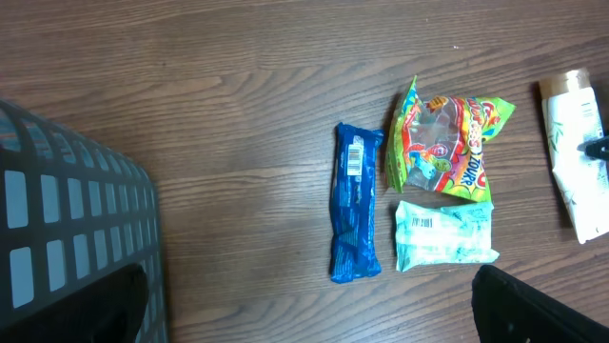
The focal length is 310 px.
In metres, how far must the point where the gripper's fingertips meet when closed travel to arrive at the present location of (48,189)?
0.16

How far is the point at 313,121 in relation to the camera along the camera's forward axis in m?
0.39

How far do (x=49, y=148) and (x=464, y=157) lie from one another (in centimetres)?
38.8

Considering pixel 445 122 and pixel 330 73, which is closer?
pixel 445 122

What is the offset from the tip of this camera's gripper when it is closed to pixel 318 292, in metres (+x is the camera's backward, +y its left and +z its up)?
(-0.284, -0.016, -0.113)

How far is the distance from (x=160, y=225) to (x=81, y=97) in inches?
7.31

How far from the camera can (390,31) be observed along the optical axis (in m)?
0.41

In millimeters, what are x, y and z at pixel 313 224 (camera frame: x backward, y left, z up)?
(-384, -10, -64)

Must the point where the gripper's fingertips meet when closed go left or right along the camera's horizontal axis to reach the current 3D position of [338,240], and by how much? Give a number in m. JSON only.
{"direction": "right", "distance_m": 0.040}

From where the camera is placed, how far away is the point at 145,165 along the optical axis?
377mm

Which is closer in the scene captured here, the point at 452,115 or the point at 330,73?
the point at 452,115

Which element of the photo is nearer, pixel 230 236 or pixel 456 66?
pixel 230 236

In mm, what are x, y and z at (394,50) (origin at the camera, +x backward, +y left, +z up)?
(-403, -116, 160)

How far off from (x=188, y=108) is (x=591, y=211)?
0.51 m

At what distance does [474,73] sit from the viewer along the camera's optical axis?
40.8 centimetres

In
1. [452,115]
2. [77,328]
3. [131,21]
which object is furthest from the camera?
[131,21]

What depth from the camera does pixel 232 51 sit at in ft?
1.28

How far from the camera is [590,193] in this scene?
1.207ft

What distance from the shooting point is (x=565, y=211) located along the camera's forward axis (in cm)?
40.4

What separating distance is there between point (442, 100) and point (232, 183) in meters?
0.27

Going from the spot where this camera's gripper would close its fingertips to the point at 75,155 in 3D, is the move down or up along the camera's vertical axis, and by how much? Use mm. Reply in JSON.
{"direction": "up", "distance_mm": 45}

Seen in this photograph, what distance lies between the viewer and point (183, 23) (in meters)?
0.39

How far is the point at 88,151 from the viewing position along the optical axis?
226 mm

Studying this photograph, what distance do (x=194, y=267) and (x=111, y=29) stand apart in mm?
314

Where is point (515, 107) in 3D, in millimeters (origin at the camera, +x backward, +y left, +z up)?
(-380, -260, 81)

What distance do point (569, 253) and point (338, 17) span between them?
0.43 metres

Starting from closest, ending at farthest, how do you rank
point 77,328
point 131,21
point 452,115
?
point 77,328, point 452,115, point 131,21
